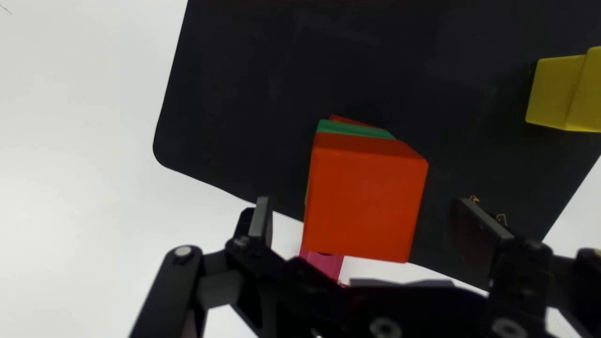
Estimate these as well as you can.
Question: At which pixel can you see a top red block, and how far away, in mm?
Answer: (366,202), 143 millimetres

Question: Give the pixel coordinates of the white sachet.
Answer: Not found

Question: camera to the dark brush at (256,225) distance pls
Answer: No dark brush in view

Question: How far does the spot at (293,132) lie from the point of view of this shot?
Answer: Roughly 291 millimetres

